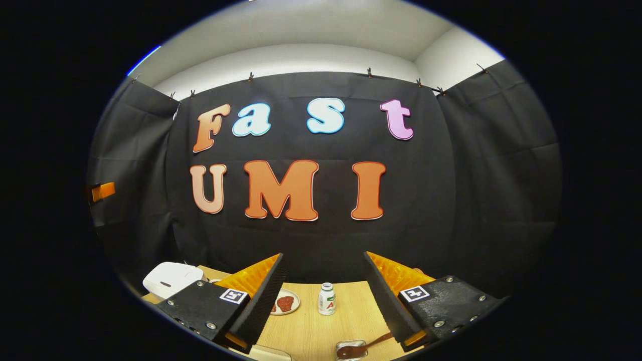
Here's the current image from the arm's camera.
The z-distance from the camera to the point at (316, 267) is 73 cm.
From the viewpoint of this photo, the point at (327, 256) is 73 cm away.
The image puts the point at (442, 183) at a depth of 73 cm.
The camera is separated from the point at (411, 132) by 75 cm.
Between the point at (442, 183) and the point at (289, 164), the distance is 84 cm.
